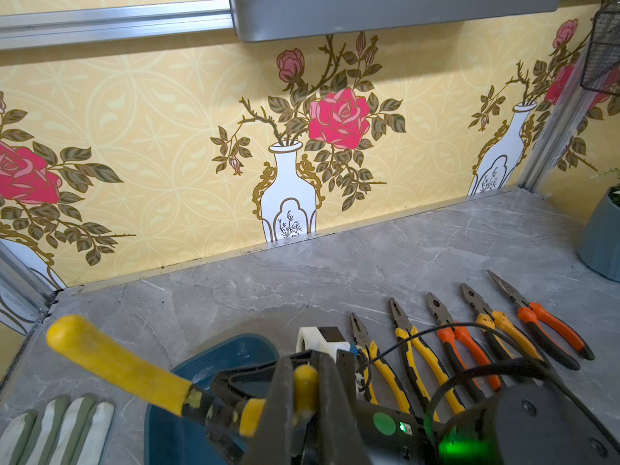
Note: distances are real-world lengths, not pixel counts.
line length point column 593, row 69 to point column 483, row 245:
408mm
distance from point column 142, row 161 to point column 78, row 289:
314mm
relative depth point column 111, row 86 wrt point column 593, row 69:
-194mm
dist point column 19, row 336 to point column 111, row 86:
478mm
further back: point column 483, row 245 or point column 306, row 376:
point column 483, row 245
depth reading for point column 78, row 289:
524mm
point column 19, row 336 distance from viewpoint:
474mm
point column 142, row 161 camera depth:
430mm
